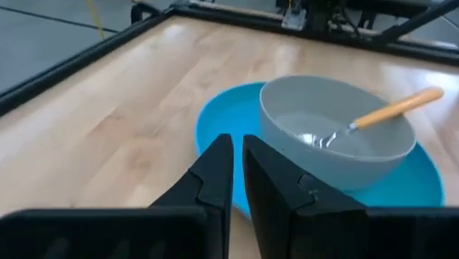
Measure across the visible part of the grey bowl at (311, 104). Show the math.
Actual size ≈ 15.4 cm
Opposite edges: (265, 85), (395, 166)
Apparent size = √((395 − 265)² + (166 − 85)²) = 153 px
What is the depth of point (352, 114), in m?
0.356
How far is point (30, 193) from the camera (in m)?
0.267
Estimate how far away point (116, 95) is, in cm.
42.0
